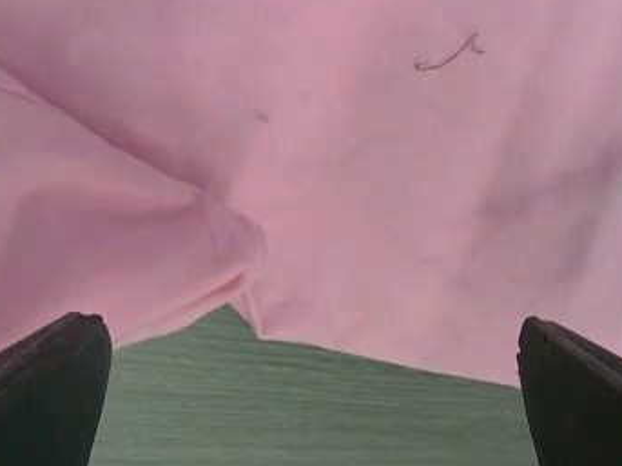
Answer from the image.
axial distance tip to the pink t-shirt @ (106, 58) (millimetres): 94
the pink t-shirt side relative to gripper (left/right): left
